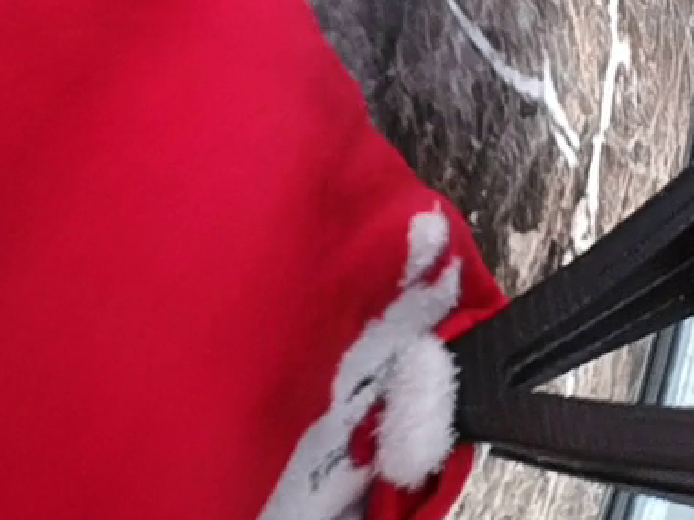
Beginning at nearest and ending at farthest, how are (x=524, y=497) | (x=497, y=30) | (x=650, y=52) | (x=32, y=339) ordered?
1. (x=32, y=339)
2. (x=497, y=30)
3. (x=524, y=497)
4. (x=650, y=52)

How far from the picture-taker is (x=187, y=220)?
0.07m

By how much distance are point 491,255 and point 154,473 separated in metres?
0.09

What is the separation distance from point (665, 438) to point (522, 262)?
0.224ft

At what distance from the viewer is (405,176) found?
3.82 inches

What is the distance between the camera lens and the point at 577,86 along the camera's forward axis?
159 mm

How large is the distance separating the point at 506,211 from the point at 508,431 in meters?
0.06

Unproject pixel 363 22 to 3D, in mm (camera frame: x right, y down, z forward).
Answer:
(2, -38, 97)

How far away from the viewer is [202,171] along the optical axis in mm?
68

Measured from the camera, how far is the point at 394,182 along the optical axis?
95mm

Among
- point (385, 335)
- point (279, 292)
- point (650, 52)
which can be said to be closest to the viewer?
point (279, 292)

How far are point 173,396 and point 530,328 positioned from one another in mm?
62

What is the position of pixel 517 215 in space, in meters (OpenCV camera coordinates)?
(0.039, -0.010, 0.140)

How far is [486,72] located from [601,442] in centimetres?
7.7

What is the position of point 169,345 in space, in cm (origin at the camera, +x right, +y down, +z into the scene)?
(-2.0, 0.9, 6.8)

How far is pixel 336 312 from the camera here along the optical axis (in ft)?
0.29

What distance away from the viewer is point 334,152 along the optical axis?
8.3 cm

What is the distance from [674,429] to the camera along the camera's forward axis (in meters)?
0.08

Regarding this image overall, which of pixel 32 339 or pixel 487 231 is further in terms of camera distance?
pixel 487 231

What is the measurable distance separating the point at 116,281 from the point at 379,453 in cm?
5.6

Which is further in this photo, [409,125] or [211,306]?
[409,125]

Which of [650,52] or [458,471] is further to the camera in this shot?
[650,52]

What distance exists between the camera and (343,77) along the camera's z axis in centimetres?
8.4
